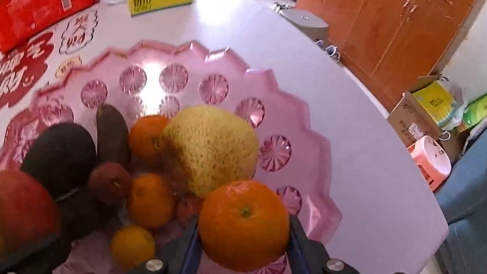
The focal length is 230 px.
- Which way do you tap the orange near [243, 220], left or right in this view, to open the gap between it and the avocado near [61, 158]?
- right
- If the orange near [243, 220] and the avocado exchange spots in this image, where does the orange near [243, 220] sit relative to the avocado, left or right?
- left
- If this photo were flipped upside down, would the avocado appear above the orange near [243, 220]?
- no
